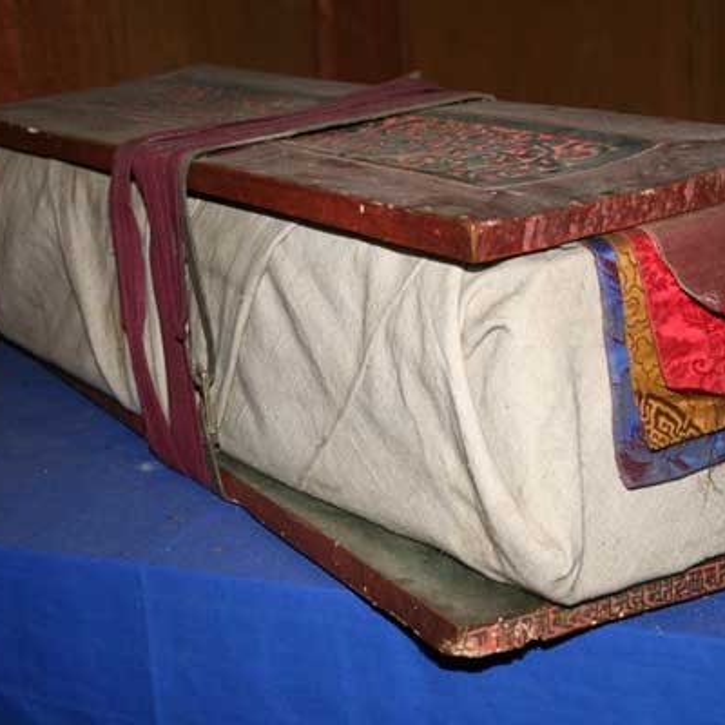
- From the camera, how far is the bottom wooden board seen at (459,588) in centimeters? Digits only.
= 118
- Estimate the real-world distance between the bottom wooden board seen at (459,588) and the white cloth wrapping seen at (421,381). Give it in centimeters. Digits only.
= 12
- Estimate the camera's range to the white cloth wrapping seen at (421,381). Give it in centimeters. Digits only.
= 115
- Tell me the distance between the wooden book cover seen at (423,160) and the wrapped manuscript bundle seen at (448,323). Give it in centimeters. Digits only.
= 16
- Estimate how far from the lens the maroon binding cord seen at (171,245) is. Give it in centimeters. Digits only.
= 132
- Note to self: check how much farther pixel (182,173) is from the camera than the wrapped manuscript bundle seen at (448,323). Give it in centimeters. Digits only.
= 19
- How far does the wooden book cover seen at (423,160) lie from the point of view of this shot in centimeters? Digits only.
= 124
